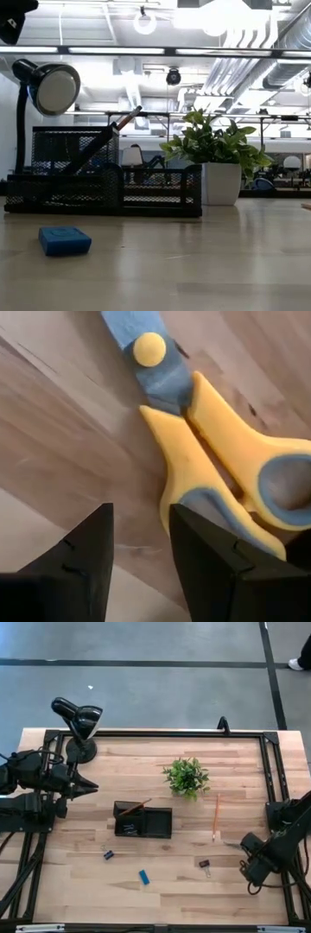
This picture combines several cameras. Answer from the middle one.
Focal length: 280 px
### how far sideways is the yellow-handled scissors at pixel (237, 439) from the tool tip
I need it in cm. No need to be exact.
3cm right

